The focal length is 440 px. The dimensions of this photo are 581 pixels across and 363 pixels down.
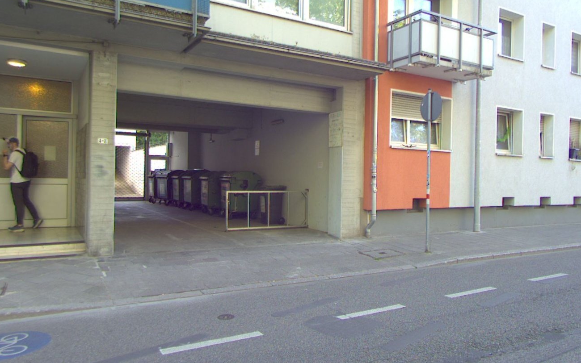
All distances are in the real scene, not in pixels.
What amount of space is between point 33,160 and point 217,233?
3960 millimetres

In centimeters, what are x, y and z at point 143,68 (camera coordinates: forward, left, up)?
(832, 278, 207)

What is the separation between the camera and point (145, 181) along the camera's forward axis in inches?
836

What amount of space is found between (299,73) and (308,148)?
2525mm

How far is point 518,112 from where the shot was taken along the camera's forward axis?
1317 centimetres

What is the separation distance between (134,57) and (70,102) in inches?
89.5

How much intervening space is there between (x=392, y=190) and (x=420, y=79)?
112 inches

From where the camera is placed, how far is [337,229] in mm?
10079

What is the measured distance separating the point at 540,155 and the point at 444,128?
4293 millimetres

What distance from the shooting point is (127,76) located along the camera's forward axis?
27.0ft

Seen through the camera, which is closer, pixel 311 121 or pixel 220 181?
pixel 311 121

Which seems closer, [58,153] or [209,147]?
[58,153]

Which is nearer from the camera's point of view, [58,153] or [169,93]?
[169,93]

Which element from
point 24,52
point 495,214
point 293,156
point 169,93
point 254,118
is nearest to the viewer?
point 24,52

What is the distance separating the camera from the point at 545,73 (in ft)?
45.2

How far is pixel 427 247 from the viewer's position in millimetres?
9018

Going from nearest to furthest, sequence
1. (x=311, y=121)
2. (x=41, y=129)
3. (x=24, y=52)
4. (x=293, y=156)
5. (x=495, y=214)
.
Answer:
(x=24, y=52) < (x=41, y=129) < (x=311, y=121) < (x=293, y=156) < (x=495, y=214)

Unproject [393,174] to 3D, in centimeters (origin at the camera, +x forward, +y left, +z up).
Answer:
(1063, -249, 15)

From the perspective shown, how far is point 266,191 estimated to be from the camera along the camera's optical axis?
11.2 meters

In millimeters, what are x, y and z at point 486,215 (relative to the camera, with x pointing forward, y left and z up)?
(12755, -5691, -945)

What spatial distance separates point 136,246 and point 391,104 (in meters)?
6.80

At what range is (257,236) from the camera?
935 centimetres

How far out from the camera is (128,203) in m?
17.3
